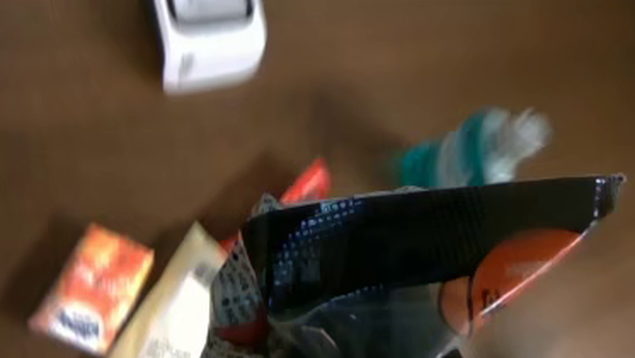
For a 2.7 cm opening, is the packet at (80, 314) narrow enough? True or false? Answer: False
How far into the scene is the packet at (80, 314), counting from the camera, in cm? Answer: 37.5 cm
